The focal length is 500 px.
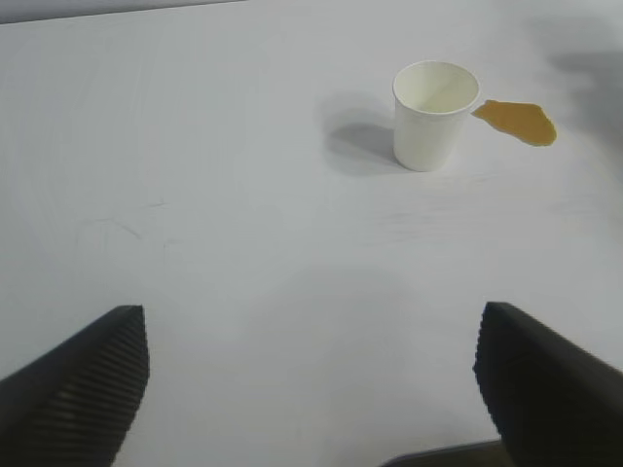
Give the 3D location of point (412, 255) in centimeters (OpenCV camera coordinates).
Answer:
(8.3, 3.1, 44.2)

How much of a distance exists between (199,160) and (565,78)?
425 millimetres

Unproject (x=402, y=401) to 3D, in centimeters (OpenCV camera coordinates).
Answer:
(6.2, 13.2, 36.7)

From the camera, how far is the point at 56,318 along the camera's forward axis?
410 mm

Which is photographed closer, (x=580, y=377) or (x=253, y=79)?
(x=580, y=377)

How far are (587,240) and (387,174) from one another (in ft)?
0.616

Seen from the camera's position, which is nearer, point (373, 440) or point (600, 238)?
point (373, 440)

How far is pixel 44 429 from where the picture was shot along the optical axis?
7.9 cm

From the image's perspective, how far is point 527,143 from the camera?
0.522 meters

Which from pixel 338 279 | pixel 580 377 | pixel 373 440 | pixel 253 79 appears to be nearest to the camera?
pixel 580 377

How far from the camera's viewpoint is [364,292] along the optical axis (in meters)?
0.421

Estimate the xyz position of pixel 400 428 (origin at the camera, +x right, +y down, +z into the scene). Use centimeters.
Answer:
(5.8, 14.7, 35.5)

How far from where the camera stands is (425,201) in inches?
18.85

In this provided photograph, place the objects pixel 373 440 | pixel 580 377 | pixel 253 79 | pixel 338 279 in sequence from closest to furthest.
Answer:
1. pixel 580 377
2. pixel 373 440
3. pixel 338 279
4. pixel 253 79

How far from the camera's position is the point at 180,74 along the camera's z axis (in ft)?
1.966

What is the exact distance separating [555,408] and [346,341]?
31.2 cm

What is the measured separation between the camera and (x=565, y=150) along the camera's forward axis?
1.691ft

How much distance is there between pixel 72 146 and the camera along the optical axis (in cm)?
52.8

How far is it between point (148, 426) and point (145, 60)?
0.436m

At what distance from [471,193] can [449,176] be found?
0.028 metres

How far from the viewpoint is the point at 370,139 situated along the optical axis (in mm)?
531

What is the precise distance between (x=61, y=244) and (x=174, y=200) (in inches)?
4.14

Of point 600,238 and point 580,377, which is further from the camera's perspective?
point 600,238
